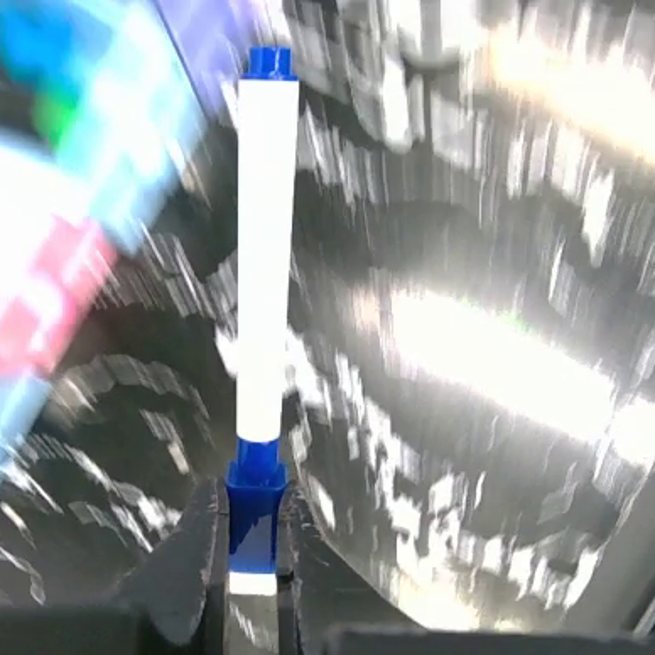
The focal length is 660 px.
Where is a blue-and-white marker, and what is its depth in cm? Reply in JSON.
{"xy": [255, 473], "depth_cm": 13.8}
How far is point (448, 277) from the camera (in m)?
0.295
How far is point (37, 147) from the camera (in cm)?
29.6
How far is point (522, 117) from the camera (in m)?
0.285
